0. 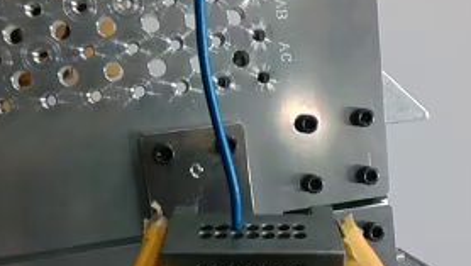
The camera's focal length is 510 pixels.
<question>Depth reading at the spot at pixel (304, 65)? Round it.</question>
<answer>About 0.25 metres</answer>
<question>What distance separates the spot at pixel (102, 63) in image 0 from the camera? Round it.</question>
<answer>About 0.24 metres</answer>
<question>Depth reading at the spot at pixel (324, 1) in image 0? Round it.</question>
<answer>About 0.25 metres</answer>
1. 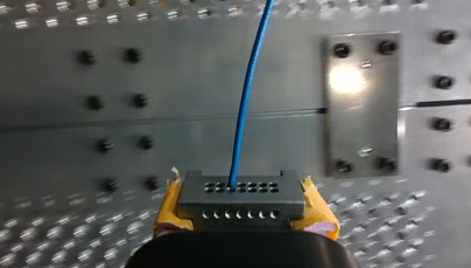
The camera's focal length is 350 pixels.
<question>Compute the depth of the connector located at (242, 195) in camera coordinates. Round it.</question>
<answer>About 0.12 metres</answer>
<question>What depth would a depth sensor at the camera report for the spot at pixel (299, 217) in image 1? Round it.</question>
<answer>About 0.11 metres</answer>
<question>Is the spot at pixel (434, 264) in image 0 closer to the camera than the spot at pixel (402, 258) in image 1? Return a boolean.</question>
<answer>False</answer>
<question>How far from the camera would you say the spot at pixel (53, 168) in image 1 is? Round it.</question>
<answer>About 0.25 metres</answer>
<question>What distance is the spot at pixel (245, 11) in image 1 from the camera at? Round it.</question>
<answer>About 0.23 metres</answer>
